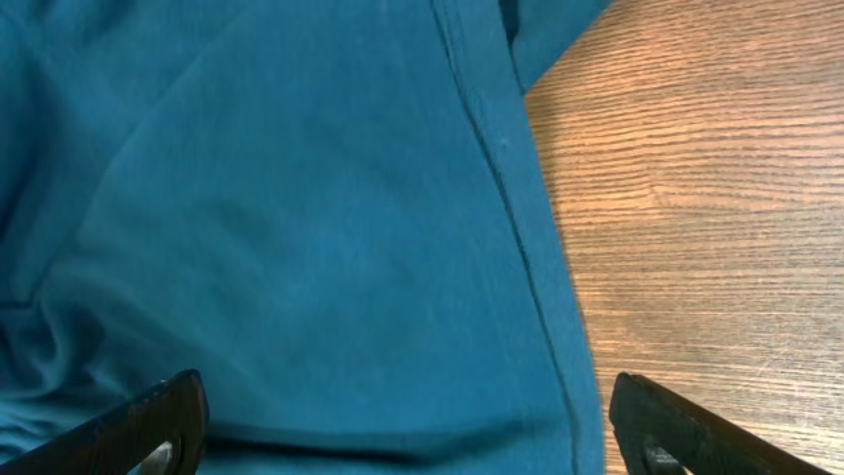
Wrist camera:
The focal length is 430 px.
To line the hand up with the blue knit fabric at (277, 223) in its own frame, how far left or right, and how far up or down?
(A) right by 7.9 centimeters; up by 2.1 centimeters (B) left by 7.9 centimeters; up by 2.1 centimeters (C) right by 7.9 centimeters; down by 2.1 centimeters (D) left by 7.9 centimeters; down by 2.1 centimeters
D
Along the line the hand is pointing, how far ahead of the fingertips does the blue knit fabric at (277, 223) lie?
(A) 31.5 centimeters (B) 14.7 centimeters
B
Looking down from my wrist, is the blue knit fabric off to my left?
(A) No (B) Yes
B
